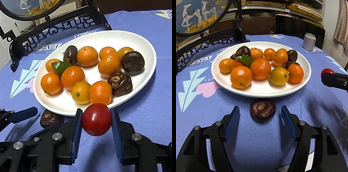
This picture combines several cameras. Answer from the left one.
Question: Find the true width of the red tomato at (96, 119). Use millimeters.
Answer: approximately 26 mm

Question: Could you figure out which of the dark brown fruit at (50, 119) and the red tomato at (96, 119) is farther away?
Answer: the dark brown fruit

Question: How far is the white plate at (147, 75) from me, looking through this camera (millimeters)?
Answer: approximately 184 mm

